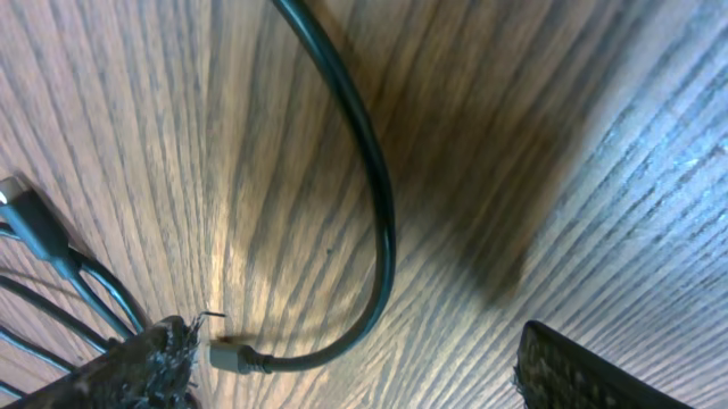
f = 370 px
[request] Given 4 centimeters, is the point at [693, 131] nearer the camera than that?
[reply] no
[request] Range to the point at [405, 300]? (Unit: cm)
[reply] The point at [405, 300] sits 11.3 centimeters from the camera.
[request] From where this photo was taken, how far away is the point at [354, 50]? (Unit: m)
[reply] The distance from the camera to the point at [354, 50] is 0.073 meters.
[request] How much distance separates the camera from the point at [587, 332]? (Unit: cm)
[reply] Along the camera's viewing axis, the point at [587, 332] is 10.2 centimeters out.
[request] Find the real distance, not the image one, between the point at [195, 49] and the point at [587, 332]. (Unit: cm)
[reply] Taking depth into account, the point at [195, 49] and the point at [587, 332] are 12.4 centimeters apart.
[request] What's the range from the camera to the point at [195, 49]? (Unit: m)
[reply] Relative to the camera, the point at [195, 49] sits at a depth of 0.081 meters.
